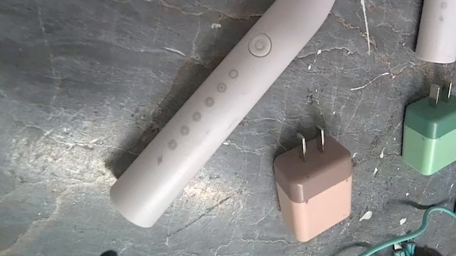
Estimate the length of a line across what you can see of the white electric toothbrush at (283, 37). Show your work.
True size ≈ 2.3 cm
Opposite edges: (261, 17), (300, 51)
Size in the image = sqrt((300 - 261)^2 + (51 - 17)^2) = 52 px
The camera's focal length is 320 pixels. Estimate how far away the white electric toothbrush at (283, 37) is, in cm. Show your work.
Depth = focal length * true size / size in the image = 320 * 2.3 / 52 = 14.2 cm
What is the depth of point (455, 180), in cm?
30.5
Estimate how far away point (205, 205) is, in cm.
17.8
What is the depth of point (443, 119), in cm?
21.6
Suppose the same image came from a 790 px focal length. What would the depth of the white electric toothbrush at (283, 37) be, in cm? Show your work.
Depth = focal length * true size / size in the image = 790 * 2.3 / 52 = 34.9 cm
